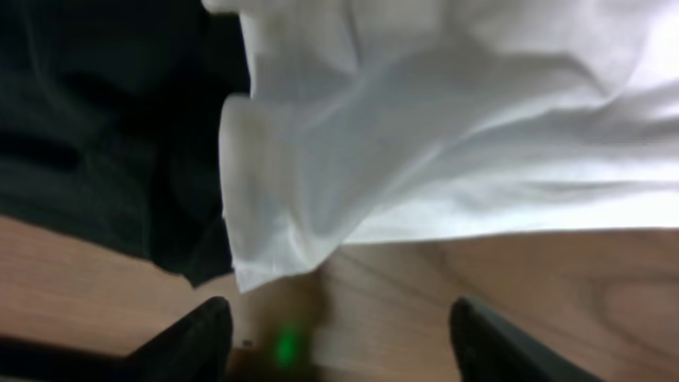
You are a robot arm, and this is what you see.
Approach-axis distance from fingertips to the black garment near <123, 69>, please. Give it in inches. 2.0in
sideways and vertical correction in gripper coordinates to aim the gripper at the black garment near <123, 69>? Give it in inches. left by 2.9in, up by 2.3in
